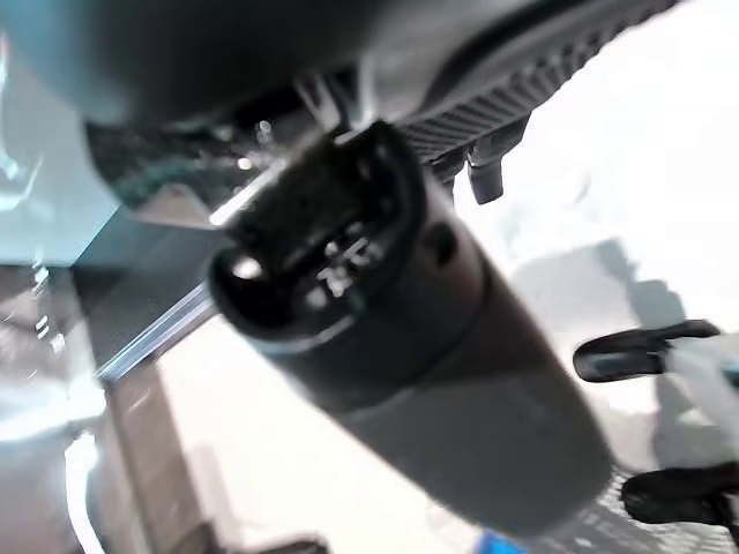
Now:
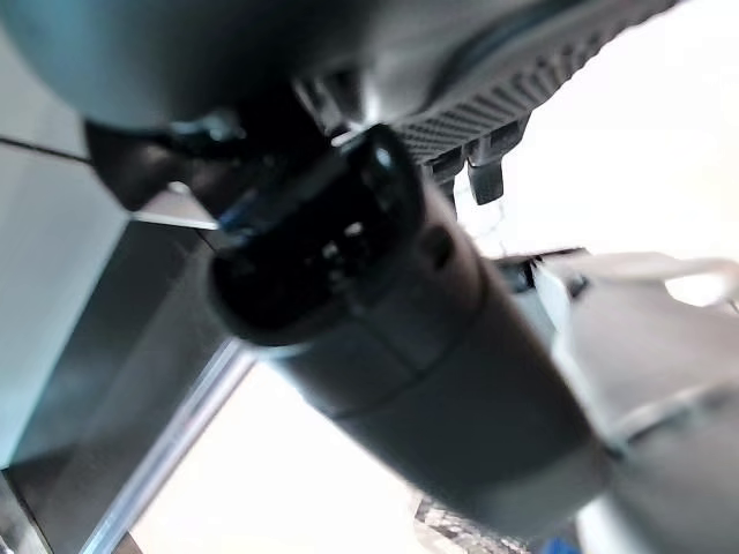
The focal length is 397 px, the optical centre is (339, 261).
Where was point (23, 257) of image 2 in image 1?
out of view
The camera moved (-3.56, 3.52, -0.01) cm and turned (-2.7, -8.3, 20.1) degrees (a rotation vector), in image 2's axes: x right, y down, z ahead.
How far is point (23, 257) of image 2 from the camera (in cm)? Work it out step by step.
Match in image 1: out of view, so can't triangulate
Depth ≈ 49.4 cm
